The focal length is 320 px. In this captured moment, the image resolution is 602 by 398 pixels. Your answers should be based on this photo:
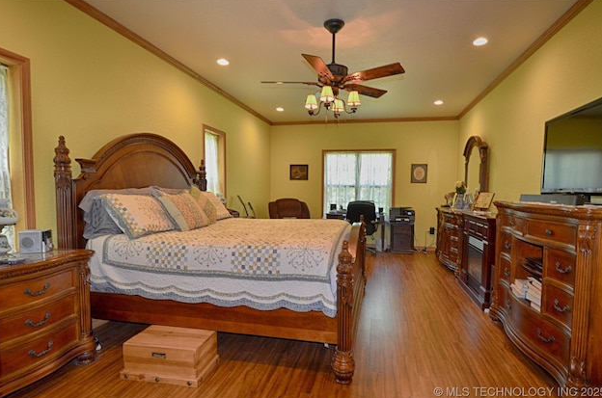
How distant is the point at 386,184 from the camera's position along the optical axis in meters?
6.83

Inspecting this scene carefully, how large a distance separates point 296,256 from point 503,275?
1968 mm

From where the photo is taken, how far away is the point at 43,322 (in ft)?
6.22

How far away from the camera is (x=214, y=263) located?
7.32 ft

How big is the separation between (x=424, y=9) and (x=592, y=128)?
60.9 inches

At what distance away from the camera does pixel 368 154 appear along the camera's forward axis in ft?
22.6

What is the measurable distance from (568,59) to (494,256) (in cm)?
190

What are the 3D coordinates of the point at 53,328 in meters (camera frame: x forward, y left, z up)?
(1.95, 1.53, -0.80)

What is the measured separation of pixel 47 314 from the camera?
6.29ft

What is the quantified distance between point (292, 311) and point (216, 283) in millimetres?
573

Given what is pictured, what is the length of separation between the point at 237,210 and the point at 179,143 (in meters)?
1.88

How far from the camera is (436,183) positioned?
6.62m

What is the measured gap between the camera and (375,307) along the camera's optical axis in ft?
10.8

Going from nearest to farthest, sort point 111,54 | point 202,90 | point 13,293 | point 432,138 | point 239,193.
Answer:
point 13,293 < point 111,54 < point 202,90 < point 239,193 < point 432,138

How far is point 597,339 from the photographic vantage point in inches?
70.1

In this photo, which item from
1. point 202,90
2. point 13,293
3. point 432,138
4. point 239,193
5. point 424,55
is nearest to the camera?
point 13,293

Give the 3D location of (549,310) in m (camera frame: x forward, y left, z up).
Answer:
(2.08, -1.63, -0.73)

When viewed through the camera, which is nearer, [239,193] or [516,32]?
[516,32]

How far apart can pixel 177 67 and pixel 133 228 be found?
7.45 ft

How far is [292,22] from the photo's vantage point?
9.41ft

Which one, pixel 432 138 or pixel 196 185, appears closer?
pixel 196 185

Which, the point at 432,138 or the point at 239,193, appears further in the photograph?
the point at 432,138

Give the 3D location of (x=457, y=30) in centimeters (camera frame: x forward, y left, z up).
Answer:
(298, -147, 158)
